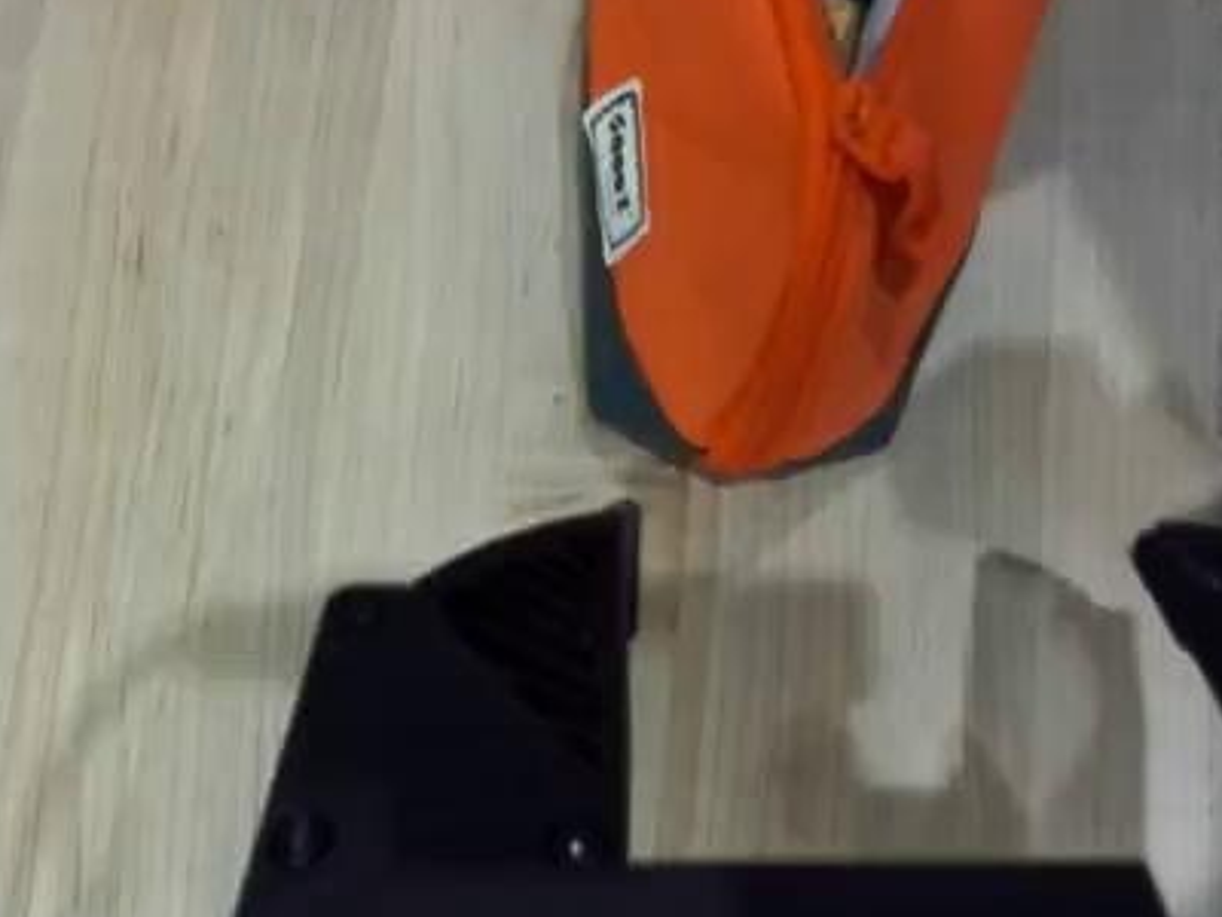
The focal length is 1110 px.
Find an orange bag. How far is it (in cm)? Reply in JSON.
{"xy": [789, 178], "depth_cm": 20.8}
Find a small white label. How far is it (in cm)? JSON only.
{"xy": [612, 117], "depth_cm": 25.3}
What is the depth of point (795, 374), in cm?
22.3
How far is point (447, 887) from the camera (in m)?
0.106
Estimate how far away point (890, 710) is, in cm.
27.9
